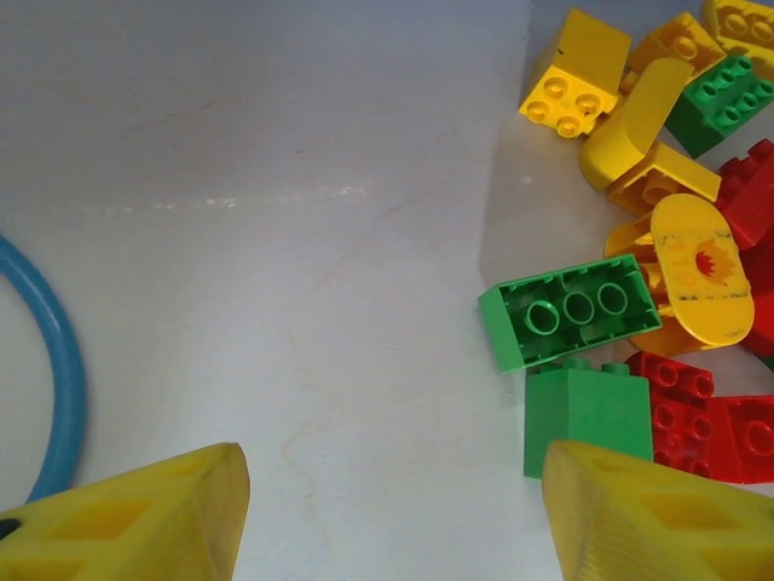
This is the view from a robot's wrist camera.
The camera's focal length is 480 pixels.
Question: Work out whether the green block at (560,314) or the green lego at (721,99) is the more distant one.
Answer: The green lego

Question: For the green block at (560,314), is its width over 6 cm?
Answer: No

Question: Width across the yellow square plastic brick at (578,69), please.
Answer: 4.1 cm

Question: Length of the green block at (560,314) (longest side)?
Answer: 6.7 cm

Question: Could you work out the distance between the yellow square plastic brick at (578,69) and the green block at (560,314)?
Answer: 10.8 cm

